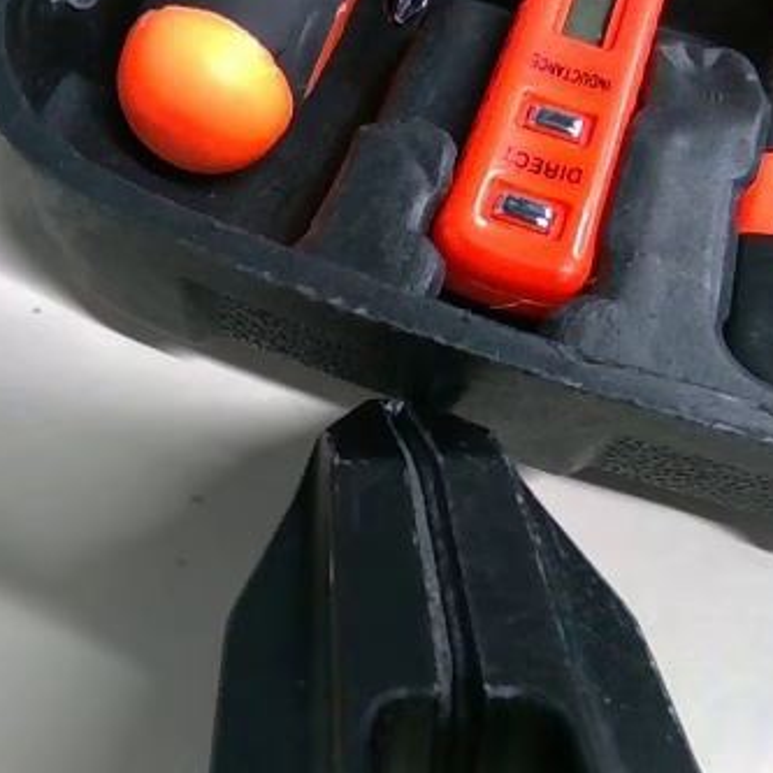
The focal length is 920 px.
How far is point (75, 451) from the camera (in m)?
0.104
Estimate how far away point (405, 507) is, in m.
0.072
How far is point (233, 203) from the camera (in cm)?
10.8
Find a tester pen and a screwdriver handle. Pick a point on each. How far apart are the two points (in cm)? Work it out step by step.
Tester pen: at (565, 84), depth ≈ 10.9 cm
Screwdriver handle: at (242, 12), depth ≈ 10.5 cm
Difference across the image ≈ 3.9 cm
Depth difference = 10.9 − 10.5 = 0.4 cm
Total distance = √(difference across the image² + depth difference²) = √(3.9² + 0.4²) = 3.9 cm
